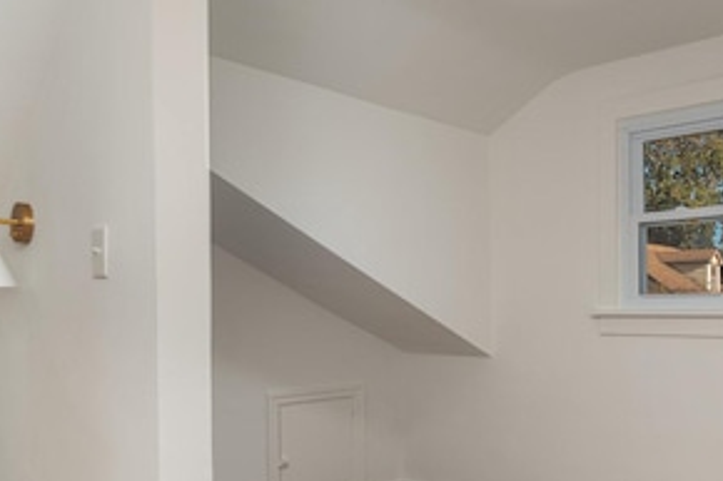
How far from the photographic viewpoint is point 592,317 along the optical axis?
10.3 feet

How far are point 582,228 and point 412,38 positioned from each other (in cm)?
114

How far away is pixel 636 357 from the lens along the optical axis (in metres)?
2.97

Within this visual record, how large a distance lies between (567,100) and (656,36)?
585 millimetres

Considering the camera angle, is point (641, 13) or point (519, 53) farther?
point (519, 53)

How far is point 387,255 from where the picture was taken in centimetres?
319

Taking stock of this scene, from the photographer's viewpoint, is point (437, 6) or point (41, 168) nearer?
point (41, 168)

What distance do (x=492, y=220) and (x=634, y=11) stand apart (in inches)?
51.7

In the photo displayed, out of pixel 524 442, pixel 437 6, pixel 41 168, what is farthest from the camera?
pixel 524 442

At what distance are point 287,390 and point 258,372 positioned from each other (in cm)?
19

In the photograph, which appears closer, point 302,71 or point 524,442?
point 302,71

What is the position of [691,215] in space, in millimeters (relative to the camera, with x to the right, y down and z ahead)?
(1421, -114, 2901)

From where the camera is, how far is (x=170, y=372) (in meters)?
1.71

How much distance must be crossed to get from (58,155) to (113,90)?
14.1 inches

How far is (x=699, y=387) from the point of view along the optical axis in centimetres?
275

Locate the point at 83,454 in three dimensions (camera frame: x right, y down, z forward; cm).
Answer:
(-69, 56, 197)

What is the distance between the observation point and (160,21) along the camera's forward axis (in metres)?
1.78

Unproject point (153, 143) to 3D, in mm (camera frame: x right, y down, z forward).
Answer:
(-441, -207, 1746)

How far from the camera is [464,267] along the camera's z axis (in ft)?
11.4

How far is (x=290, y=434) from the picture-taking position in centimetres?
368

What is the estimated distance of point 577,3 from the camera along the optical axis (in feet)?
8.40

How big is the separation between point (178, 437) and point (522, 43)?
2081mm

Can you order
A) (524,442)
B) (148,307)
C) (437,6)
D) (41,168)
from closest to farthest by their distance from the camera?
(148,307) → (41,168) → (437,6) → (524,442)
